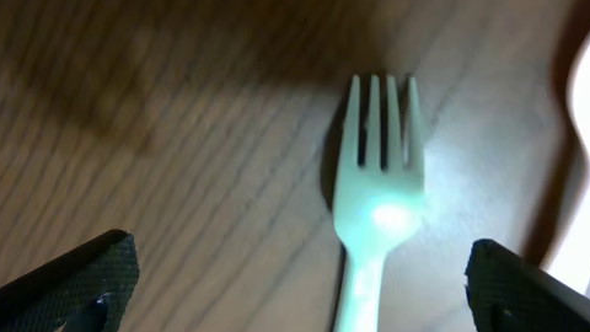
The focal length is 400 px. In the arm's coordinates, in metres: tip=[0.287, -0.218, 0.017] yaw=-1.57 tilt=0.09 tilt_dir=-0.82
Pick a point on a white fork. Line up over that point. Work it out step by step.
White fork: at (380, 201)
Spot straight below the gripper: (292, 199)
Error right in the image ≈ 0.023 m
Error up in the image ≈ 0.007 m
Image right, in the arm's axes = (cos(yaw), sin(yaw)) = (cos(-1.57), sin(-1.57)) = (0.001, -1.000)
Image up, in the arm's axes = (-sin(yaw), cos(yaw)) = (1.000, 0.001)
Move = error right × image right + error up × image up = 0.023 × (0.001, -1.000) + 0.007 × (1.000, 0.001) = (0.007, -0.023) m
Goal = tip + move = (0.287, -0.218) + (0.007, -0.023) = (0.294, -0.241) m
Length of the move = √(0.007² + (-0.023)²) = 0.024 m
Already lined up (within 0.02 m)? 0.024 ≥ 0.02, so no
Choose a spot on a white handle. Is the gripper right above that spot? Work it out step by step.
White handle: at (360, 285)
Spot straight below the gripper: (292, 199)
Error right in the image ≈ 0.022 m
Error up in the image ≈ -0.030 m
Image right, in the arm's axes = (cos(yaw), sin(yaw)) = (cos(-1.57), sin(-1.57)) = (0.001, -1.000)
Image up, in the arm's axes = (-sin(yaw), cos(yaw)) = (1.000, 0.001)
Move = error right × image right + error up × image up = 0.022 × (0.001, -1.000) + (-0.030) × (1.000, 0.001) = (-0.030, -0.022) m
Goal = tip + move = (0.287, -0.218) + (-0.030, -0.022) = (0.257, -0.240) m
Length of the move = √((-0.030)² + (-0.022)²) = 0.037 m
Lined up (within 0.02 m)? 0.037 ≥ 0.02, so no
